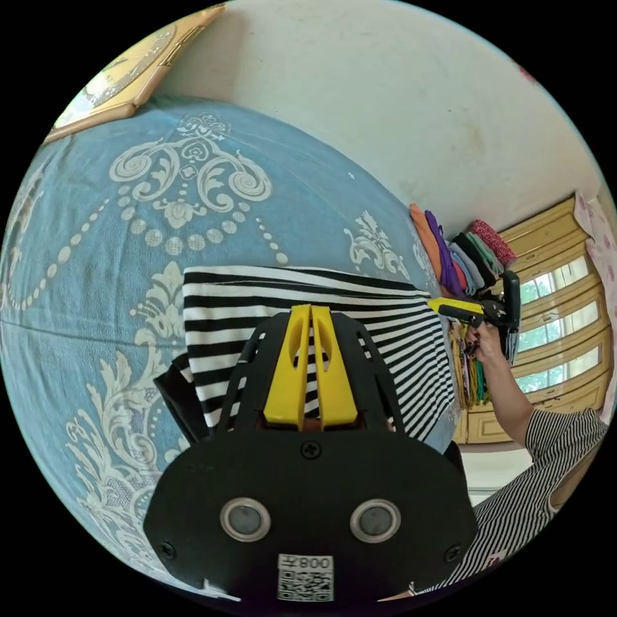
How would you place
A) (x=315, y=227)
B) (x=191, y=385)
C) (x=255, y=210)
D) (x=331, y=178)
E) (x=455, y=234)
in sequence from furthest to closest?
(x=455, y=234) > (x=331, y=178) > (x=315, y=227) > (x=255, y=210) > (x=191, y=385)

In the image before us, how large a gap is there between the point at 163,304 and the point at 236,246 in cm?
18.2

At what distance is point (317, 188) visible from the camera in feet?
1.806

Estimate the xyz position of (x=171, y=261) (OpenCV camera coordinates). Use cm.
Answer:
(-24.3, -8.9, 25.4)

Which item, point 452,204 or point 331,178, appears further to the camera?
point 452,204

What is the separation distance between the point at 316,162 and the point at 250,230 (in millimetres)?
539

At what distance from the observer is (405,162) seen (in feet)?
2.972

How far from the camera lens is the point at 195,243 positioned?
28.6 cm

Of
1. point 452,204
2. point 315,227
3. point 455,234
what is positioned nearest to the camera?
point 315,227

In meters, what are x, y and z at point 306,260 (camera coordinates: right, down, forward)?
(-0.007, -0.129, 0.437)

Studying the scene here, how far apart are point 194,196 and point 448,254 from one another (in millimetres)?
1722

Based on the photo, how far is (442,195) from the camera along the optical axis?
1.203 metres

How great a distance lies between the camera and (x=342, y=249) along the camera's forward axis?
1.766ft

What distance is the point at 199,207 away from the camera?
0.302m

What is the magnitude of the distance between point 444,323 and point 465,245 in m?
1.371

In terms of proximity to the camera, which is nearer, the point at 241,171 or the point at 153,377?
the point at 153,377

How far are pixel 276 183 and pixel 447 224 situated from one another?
7.362ft

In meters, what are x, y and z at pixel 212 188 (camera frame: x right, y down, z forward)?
(-0.229, -0.292, 0.327)

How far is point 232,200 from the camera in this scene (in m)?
0.353

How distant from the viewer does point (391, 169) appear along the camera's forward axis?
97.5 cm

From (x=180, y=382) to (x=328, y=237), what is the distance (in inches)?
19.95

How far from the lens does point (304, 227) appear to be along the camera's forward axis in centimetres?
46.3

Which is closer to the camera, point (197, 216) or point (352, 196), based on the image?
point (197, 216)
